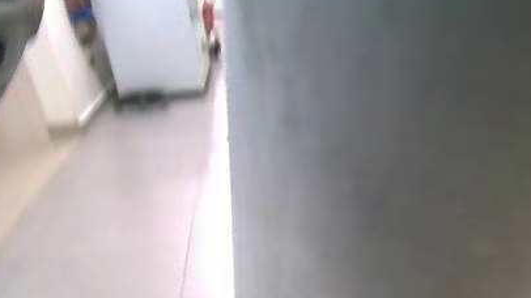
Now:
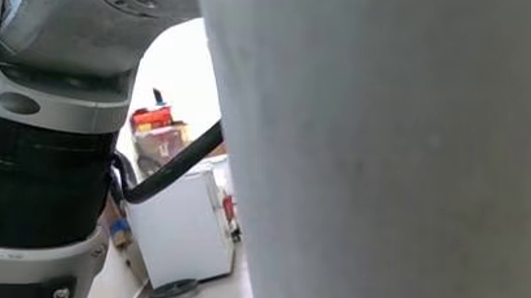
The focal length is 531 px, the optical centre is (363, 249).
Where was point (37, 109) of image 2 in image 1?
out of view
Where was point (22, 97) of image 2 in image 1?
out of view
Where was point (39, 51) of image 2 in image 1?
out of view
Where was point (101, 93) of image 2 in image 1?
out of view
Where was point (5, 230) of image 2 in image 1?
out of view
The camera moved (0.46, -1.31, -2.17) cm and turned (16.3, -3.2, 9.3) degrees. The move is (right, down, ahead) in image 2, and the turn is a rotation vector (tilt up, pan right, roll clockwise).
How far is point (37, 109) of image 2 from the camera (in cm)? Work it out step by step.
Match in image 1: out of view, so can't triangulate
Estimated depth ~ 15.8 cm
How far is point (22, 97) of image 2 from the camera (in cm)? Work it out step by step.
Match in image 1: out of view, so can't triangulate
Estimated depth ~ 15.4 cm
